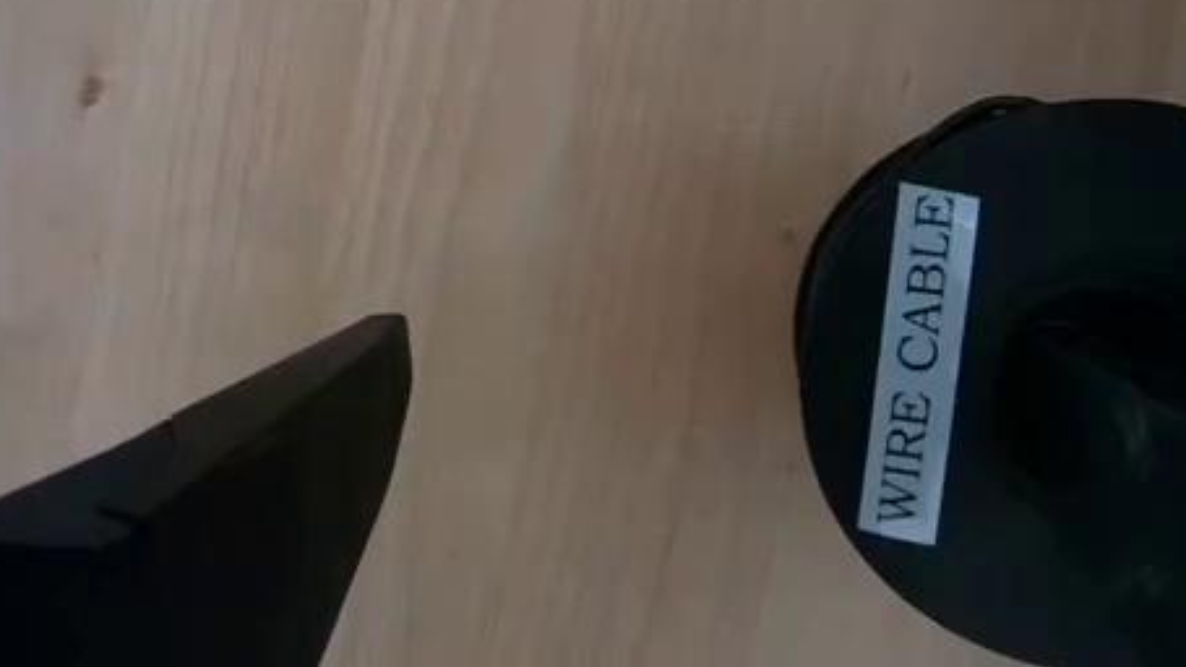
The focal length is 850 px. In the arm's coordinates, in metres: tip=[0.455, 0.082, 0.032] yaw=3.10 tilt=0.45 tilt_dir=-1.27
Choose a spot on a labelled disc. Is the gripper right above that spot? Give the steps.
Labelled disc: pixel (1049, 214)
Where the gripper would land: (728, 339)
Gap right in the image ≈ 0.040 m
Gap up in the image ≈ 0.018 m
Image right, in the arm's axes = (cos(yaw), sin(yaw)) = (cos(3.10), sin(3.10)) = (-0.999, 0.042)
Image up, in the arm's axes = (-sin(yaw), cos(yaw)) = (-0.042, -0.999)
Move = gap right · image right + gap up · image up = 0.040 · (-0.999, 0.042) + 0.018 · (-0.042, -0.999) = (-0.041, -0.016) m
Target = tip + move = (0.455, 0.082) + (-0.041, -0.016) = (0.414, 0.066) m
Length of the move = √((-0.041)² + (-0.016)²) = 0.044 m
Lined up (within 0.02 m)? 0.044 ≥ 0.02, so no
